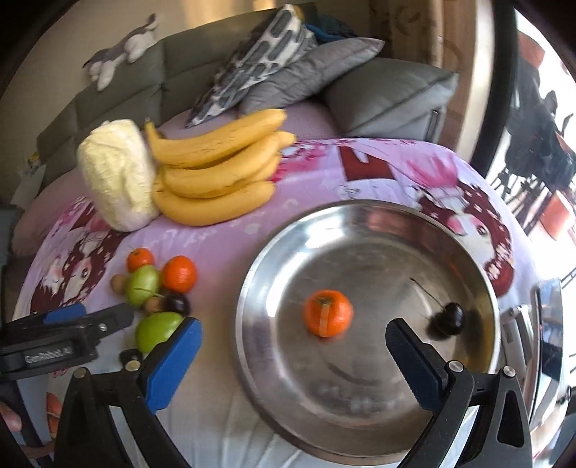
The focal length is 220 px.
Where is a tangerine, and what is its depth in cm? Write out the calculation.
Position in the image: (328, 312)
Endpoints: (305, 322), (350, 303)
Size in the image = sqrt((350 - 305)**2 + (322 - 303)**2) = 49 px
Actual size ~ 3.8 cm
Distance from the camera = focal length * actual size / size in the image = 220 * 3.8 / 49 = 17.1 cm
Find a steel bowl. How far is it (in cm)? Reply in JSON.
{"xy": [337, 397], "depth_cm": 14.5}
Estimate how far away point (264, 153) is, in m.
0.258
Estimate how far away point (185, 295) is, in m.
0.211
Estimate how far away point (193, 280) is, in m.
0.210
